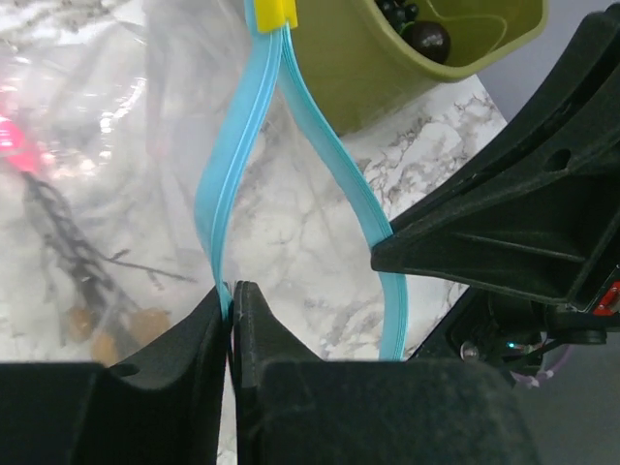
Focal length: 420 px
Would lining up on the olive-green bin at (365, 72) mean heading right?

yes

How far does the hand have to reach forward to get level with the olive-green bin at (365, 72)?

26.8 centimetres

